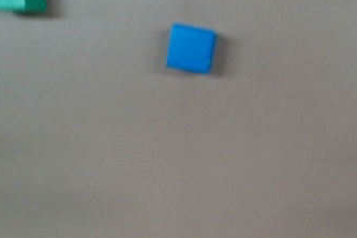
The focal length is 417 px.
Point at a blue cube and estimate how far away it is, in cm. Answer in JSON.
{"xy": [190, 47], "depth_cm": 47.3}
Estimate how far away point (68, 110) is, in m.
0.552
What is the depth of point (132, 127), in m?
0.554
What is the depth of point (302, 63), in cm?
52.2
